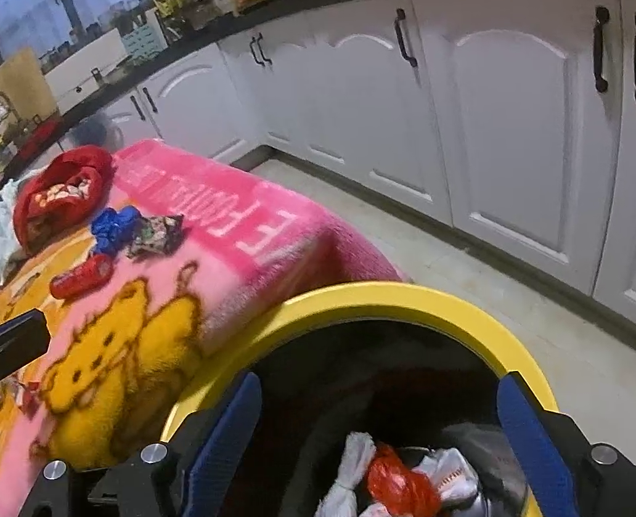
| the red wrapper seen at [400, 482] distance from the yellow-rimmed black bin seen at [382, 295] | 203 mm. |
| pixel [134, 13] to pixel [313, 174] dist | 1499 mm. |
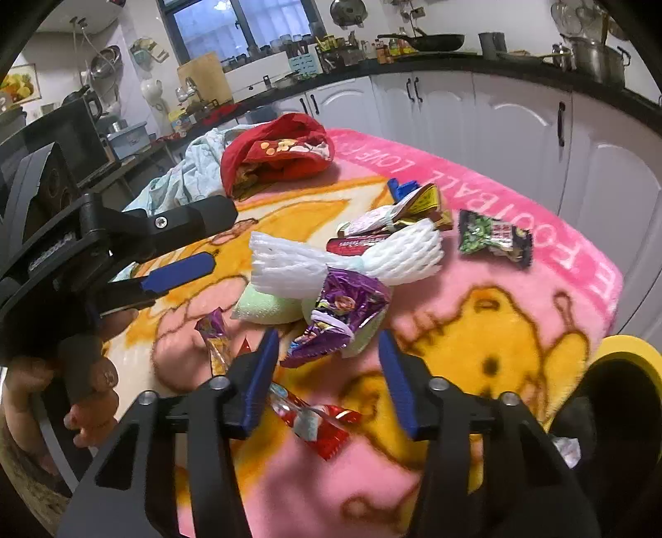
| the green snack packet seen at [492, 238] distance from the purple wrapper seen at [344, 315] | 164 mm. |
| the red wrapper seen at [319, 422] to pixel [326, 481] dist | 41 mm. |
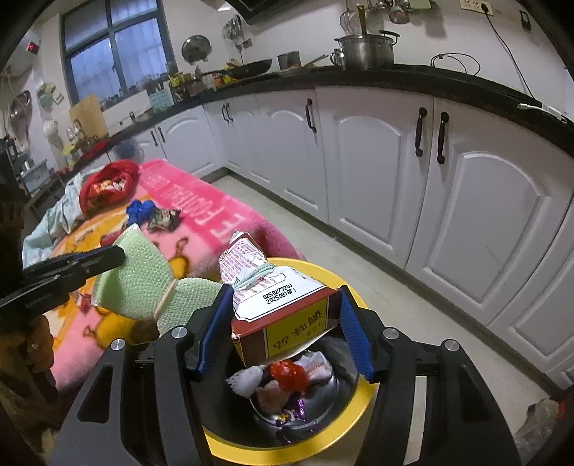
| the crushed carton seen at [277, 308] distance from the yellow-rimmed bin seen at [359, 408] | 155 mm. |
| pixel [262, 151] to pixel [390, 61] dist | 791 mm. |
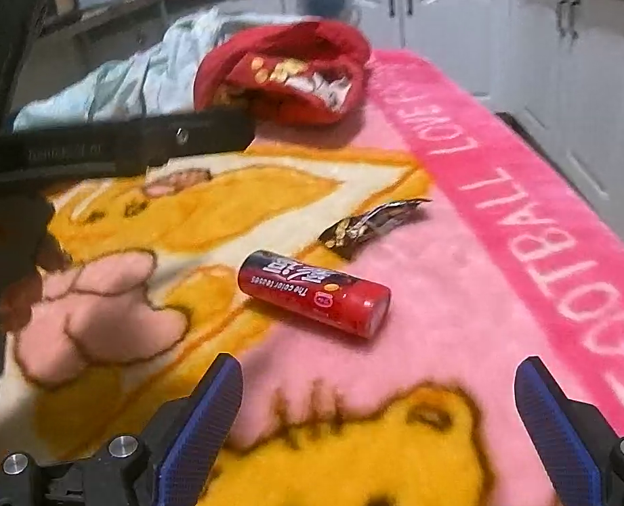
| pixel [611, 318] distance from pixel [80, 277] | 403 mm. |
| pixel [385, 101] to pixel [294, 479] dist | 451 mm. |
